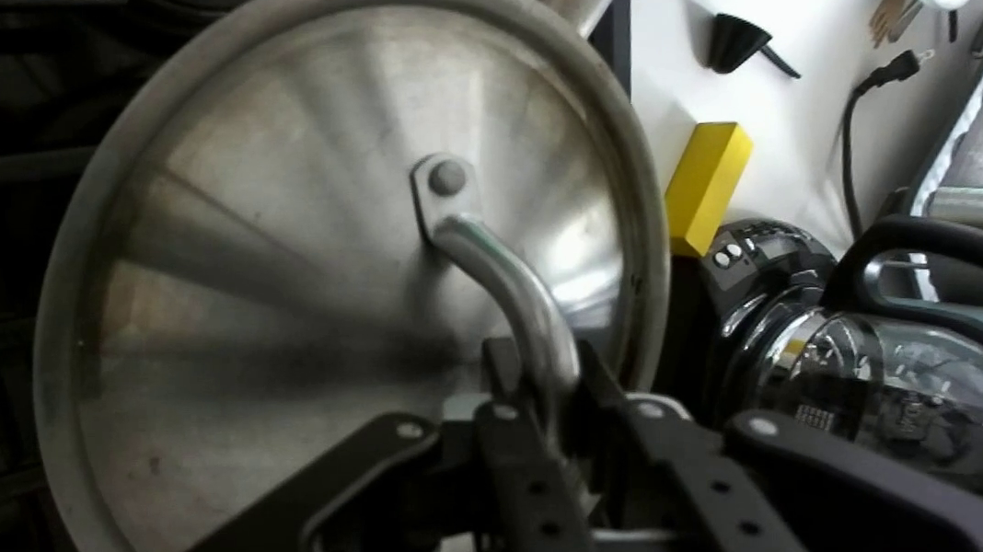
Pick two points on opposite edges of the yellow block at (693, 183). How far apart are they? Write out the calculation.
True size: about 3.7 cm
Edges: (673, 174), (729, 199)
Size in pixels = sqrt((729 - 673)^2 + (199 - 174)^2) = 61 px
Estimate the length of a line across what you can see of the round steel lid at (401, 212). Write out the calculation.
True size: about 17.3 cm
Edges: (36, 367), (633, 115)
Size in pixels = sqrt((633 - 36)^2 + (367 - 115)^2) = 648 px
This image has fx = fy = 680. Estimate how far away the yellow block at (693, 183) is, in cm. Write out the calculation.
Distance from the camera = focal length * true size / size in pixels = 680 * 3.7 / 61 = 41.2 cm
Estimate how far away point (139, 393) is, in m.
0.157
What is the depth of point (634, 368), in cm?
23.4
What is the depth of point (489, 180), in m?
0.176
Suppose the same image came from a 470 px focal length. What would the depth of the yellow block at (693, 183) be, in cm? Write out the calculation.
Distance from the camera = focal length * true size / size in pixels = 470 * 3.7 / 61 = 28.5 cm
